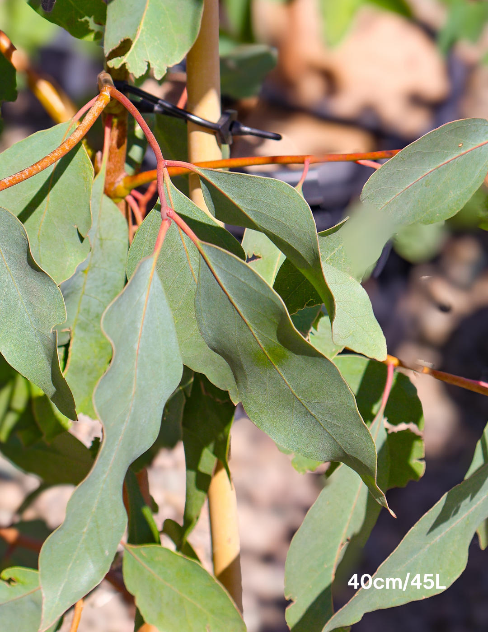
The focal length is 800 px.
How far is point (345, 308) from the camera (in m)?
0.276
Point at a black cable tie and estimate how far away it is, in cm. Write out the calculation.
Position in the image: (172, 110)
Endpoints: (115, 86), (279, 139)
Span in pixels = √((279 − 115)² + (139 − 86)²) = 172 px
Real span ≈ 7.3 cm
Depth = focal length × real span / span in pixels = 800 × 7.3 / 172 = 34.0 cm
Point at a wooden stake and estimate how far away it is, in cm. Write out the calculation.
Position in the image: (224, 532)
Endpoints: (218, 461), (241, 611)
Span in pixels = √((241 − 218)² + (611 − 461)²) = 152 px
Real span ≈ 6.9 cm
Depth = focal length × real span / span in pixels = 800 × 6.9 / 152 = 36.3 cm
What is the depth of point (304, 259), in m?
0.264
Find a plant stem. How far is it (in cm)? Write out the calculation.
Position in the image: (251, 162)
Endpoints: (121, 182), (397, 149)
Span in pixels = √((397 − 121)² + (182 − 149)²) = 278 px
Real span ≈ 10.6 cm
Depth = focal length × real span / span in pixels = 800 × 10.6 / 278 = 30.5 cm
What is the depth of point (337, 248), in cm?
29.0
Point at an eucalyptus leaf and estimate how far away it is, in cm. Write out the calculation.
Position in the image: (120, 443)
Endpoints: (44, 628), (153, 254)
Span in pixels = √((153 − 44)² + (628 − 254)²) = 390 px
Real span ≈ 12.3 cm
Depth = focal length × real span / span in pixels = 800 × 12.3 / 390 = 25.2 cm
